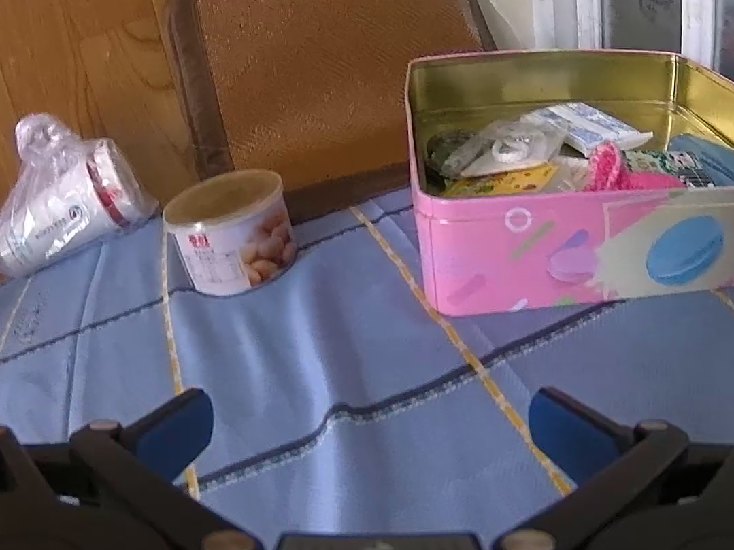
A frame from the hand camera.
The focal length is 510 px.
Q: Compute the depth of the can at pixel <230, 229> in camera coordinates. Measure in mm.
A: approx. 283 millimetres
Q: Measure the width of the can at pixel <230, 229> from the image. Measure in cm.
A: approx. 7.1 centimetres
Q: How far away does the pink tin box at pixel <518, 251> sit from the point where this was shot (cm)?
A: approx. 23.3 centimetres
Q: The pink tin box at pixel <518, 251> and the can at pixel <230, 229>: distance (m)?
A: approx. 0.160 metres
